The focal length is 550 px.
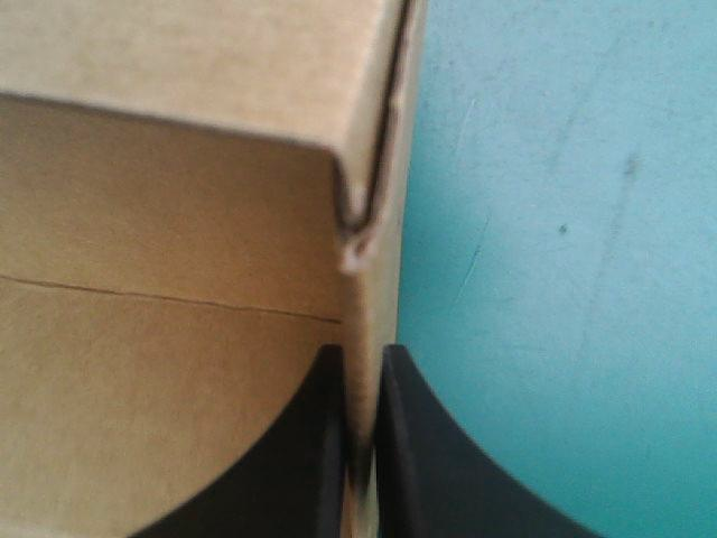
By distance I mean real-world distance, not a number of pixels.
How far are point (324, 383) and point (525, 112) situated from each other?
181 millimetres

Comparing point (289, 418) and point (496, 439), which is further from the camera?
point (496, 439)

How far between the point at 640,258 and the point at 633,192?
1.13 inches

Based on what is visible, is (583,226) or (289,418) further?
(583,226)

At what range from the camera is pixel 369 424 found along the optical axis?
0.10 meters

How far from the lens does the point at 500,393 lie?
253 millimetres

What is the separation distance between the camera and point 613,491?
0.828ft

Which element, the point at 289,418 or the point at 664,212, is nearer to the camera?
the point at 289,418

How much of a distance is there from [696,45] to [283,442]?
0.790 feet

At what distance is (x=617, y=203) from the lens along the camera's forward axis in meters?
0.24

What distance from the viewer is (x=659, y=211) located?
239 mm

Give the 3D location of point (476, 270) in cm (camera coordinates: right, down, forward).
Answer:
(5.4, 1.2, 24.9)

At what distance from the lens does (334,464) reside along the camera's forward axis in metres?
0.08

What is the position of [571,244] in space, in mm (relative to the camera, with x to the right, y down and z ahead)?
(94, 1, 244)

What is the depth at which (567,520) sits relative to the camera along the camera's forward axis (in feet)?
0.20

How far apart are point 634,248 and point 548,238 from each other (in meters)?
0.04

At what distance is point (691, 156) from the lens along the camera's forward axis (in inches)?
9.28
